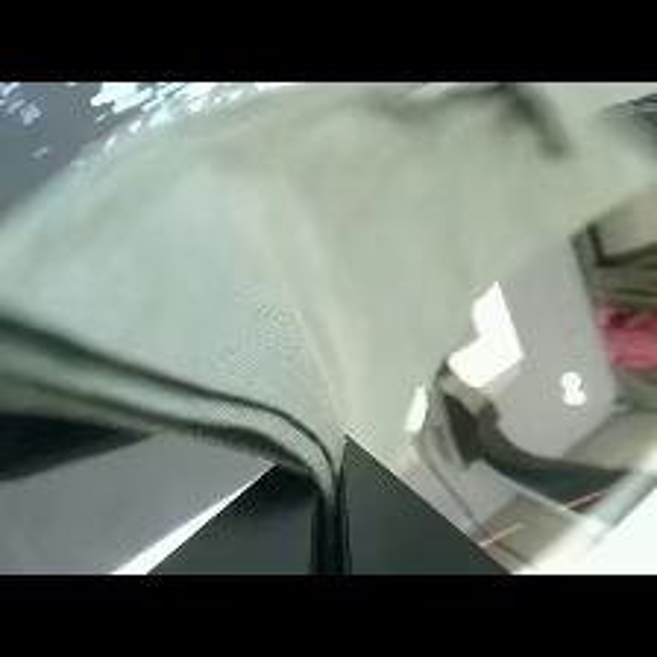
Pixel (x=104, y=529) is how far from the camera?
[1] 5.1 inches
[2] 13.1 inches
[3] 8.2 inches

[2] 13.1 inches

